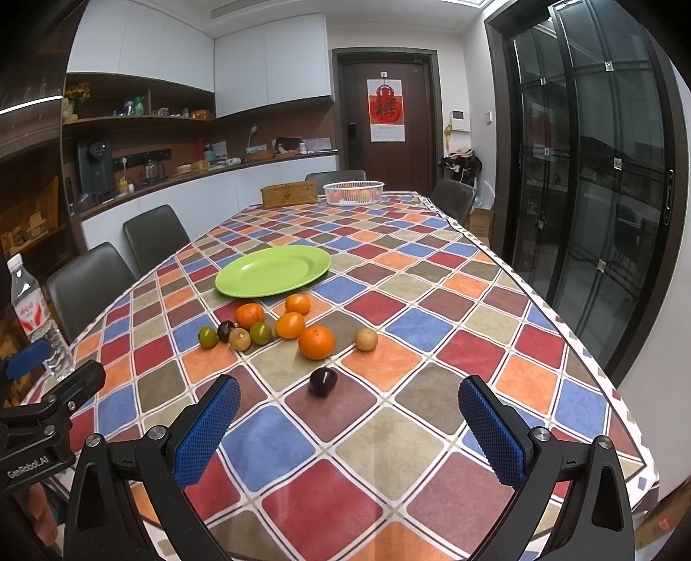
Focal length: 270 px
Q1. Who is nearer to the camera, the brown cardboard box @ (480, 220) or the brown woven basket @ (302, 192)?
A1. The brown woven basket.

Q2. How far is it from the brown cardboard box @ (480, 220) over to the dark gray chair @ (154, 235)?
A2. 224.2 centimetres.

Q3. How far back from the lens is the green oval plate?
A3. 49.6 centimetres.

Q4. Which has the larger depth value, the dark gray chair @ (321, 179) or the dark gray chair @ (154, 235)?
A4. The dark gray chair @ (321, 179).

